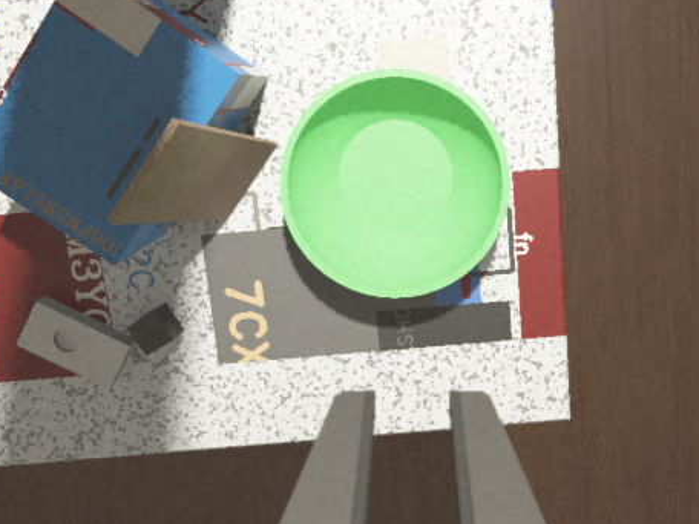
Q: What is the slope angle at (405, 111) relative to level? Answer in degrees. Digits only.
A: 46
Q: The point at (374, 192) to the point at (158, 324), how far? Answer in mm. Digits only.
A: 170
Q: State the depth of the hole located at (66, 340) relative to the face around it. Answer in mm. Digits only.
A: 5
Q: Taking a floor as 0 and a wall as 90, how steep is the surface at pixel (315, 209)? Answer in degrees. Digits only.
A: 56
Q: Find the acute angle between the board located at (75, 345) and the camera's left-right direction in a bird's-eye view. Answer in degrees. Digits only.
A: 27
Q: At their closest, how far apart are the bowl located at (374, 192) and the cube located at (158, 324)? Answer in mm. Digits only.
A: 116
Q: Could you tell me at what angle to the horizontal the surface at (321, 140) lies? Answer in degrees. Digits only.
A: 55
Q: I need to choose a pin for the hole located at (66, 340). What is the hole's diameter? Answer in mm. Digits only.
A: 18
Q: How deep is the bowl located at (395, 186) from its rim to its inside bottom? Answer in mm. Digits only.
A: 46
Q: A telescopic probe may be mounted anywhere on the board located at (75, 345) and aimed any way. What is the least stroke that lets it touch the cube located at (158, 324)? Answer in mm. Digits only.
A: 10
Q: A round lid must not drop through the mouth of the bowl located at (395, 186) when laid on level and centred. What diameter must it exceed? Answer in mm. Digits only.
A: 131
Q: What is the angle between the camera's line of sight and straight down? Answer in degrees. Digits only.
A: 14
